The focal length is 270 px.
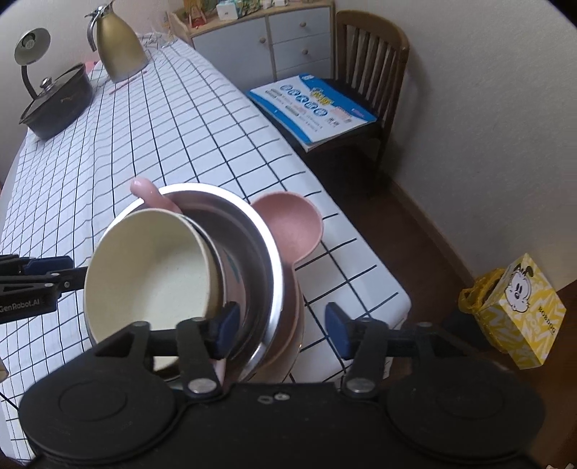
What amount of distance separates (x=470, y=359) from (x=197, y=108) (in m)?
0.527

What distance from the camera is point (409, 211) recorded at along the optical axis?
110.8cm

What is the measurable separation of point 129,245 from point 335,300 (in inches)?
7.46

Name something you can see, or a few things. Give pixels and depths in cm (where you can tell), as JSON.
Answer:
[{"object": "blue printed booklet", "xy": [313, 108], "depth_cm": 83.7}, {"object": "yellow cartoon box", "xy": [519, 310]}, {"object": "round cream bowl", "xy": [151, 274], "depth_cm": 15.8}, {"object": "black lidded pot", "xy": [57, 102]}, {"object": "wooden chair", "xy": [375, 47], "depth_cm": 71.5}]

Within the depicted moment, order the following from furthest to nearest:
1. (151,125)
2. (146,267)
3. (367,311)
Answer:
(151,125) → (367,311) → (146,267)

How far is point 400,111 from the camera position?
33.11 inches

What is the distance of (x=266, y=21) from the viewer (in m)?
0.726

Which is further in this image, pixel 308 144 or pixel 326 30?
pixel 326 30

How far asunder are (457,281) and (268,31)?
124.6cm

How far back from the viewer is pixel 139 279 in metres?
0.155

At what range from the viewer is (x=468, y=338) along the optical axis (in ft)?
2.281

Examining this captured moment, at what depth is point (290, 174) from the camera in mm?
333

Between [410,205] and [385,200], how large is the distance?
4.79 inches

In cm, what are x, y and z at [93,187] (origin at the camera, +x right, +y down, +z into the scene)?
(-33.6, -10.5, 37.9)

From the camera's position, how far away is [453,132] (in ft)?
2.215

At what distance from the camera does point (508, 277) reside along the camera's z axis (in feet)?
1.908

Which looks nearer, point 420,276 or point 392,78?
point 392,78

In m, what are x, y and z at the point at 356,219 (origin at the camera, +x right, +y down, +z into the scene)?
(0.312, -0.120, 1.123)
